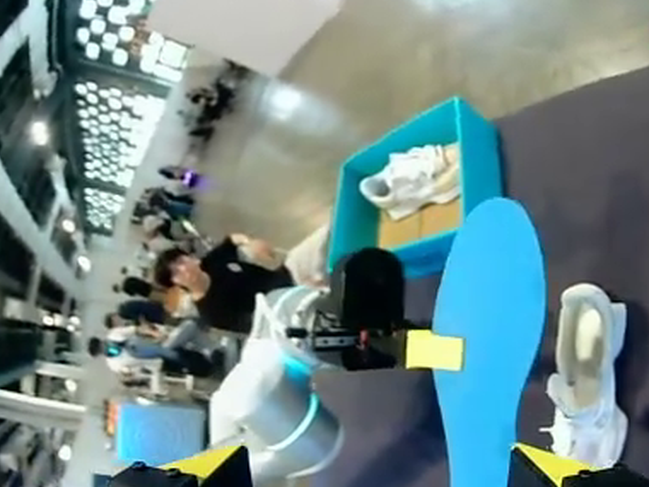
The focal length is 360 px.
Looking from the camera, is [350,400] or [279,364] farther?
[350,400]

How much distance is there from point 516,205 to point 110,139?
8.043 m

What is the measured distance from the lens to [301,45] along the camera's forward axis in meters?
5.466

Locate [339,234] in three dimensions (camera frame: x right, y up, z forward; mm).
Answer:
(34, 20, 850)

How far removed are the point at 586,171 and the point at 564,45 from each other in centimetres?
159.2

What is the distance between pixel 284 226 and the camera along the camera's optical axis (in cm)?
356.8

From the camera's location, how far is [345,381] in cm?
86.6

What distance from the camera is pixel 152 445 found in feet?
8.364

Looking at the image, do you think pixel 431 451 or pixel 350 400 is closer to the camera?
pixel 431 451

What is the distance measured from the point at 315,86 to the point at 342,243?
3.953m

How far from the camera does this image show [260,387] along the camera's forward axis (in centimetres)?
39.6

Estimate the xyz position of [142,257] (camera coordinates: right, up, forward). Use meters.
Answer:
(-3.596, -0.103, 6.482)

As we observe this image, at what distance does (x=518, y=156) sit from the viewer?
630 millimetres

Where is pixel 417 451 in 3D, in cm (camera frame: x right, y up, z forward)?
(17.8, -40.9, 60.7)

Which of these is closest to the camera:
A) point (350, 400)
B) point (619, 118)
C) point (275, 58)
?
point (619, 118)

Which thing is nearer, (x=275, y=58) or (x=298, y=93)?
(x=298, y=93)

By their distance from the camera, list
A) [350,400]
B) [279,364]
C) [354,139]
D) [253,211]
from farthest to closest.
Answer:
1. [253,211]
2. [354,139]
3. [350,400]
4. [279,364]

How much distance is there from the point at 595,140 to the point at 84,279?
758.6 centimetres

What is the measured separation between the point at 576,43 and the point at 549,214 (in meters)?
1.633

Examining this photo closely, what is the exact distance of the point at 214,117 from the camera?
23.722ft

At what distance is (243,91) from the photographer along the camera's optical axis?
23.161ft

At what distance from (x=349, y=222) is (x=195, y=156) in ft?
23.662

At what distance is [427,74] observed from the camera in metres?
2.363
